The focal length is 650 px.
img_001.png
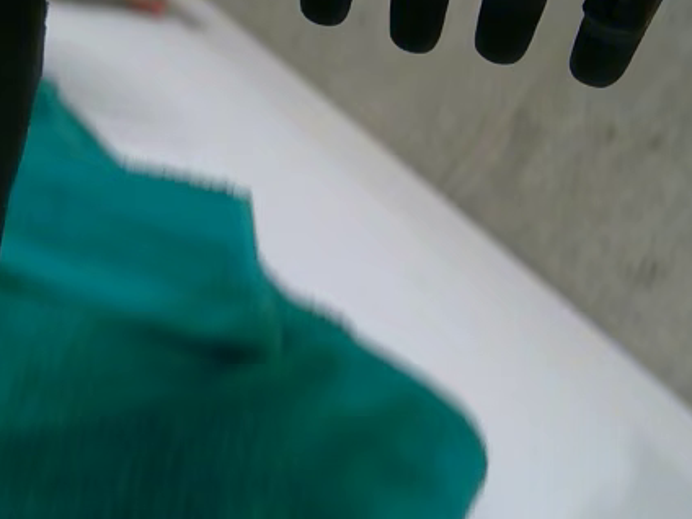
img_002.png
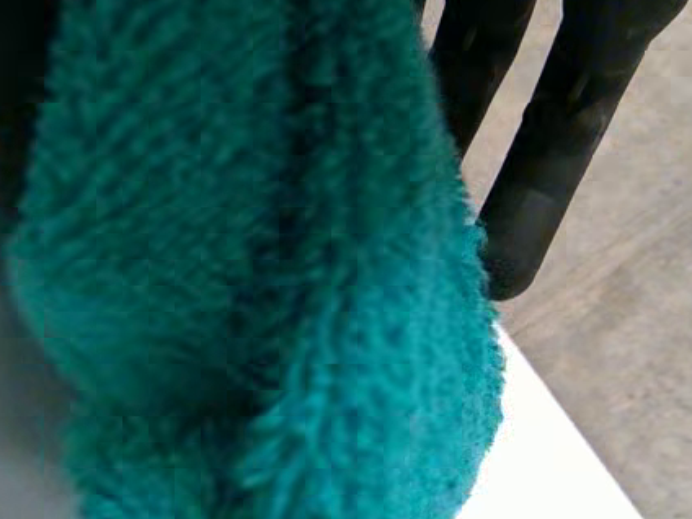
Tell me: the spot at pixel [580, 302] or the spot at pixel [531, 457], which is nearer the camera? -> the spot at pixel [531, 457]
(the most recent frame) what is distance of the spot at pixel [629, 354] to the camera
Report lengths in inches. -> 23.4 in
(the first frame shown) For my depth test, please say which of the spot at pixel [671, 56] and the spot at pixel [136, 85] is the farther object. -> the spot at pixel [671, 56]
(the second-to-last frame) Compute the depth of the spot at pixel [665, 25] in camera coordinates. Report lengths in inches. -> 24.0 in
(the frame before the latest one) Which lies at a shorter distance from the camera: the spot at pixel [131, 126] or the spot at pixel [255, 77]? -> the spot at pixel [131, 126]
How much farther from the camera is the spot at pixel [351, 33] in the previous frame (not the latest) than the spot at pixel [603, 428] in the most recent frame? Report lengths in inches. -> 7.0 in
